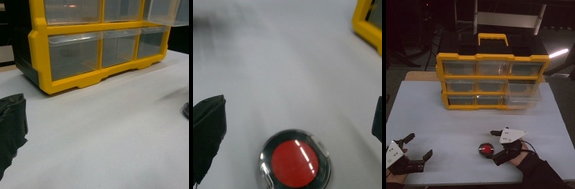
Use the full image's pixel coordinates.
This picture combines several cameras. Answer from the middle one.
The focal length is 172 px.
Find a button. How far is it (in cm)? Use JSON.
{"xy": [295, 165], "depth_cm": 14.4}
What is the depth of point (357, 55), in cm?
26.2
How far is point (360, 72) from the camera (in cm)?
23.7
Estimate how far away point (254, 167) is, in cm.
15.0
